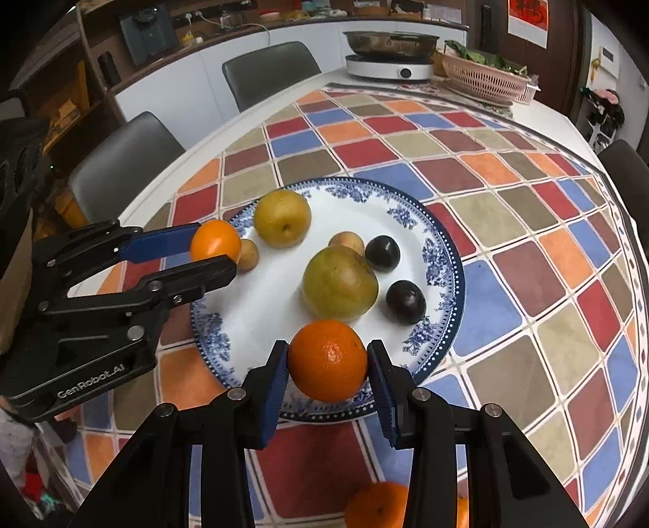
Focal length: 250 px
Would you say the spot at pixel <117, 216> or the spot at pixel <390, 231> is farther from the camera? spot at pixel <117, 216>
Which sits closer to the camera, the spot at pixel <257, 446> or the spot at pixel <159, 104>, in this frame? spot at pixel <257, 446>
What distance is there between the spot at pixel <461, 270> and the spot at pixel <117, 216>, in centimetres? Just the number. 84.9
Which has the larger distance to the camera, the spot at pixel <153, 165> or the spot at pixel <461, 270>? spot at pixel <153, 165>
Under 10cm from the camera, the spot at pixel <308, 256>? No
